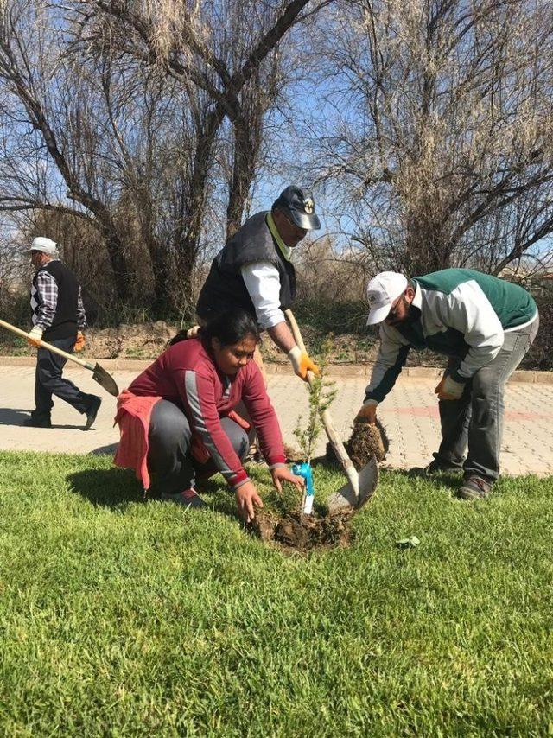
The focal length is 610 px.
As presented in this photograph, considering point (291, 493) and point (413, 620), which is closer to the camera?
point (413, 620)

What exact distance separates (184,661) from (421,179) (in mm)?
9642

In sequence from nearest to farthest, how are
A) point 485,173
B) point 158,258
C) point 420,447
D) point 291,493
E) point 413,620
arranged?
point 413,620
point 291,493
point 420,447
point 485,173
point 158,258

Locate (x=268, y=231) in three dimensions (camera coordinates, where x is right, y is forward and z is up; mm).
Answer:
(-50, 3705, 835)

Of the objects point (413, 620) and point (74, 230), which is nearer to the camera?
point (413, 620)

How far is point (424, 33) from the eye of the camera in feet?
35.1

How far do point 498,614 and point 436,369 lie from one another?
7933 mm

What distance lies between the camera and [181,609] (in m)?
2.36

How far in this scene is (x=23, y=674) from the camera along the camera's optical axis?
198cm

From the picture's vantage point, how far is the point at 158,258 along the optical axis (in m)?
12.1

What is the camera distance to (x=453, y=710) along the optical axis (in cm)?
184

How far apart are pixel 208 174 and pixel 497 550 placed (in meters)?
9.88

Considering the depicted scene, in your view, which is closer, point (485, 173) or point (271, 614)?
point (271, 614)

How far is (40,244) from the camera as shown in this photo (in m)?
6.27

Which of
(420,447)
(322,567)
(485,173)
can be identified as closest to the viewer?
(322,567)

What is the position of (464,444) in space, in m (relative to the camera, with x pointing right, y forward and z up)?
(1.40, 4.57, -0.56)

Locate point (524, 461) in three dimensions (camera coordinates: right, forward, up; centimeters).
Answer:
(210, 518, -78)

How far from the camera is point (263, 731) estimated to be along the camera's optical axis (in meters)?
1.76

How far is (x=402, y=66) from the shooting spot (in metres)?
10.8

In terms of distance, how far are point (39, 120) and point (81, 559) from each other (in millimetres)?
10769

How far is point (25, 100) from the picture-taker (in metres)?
11.2

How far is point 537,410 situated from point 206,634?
6465mm

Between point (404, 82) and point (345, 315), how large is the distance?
4.31 metres
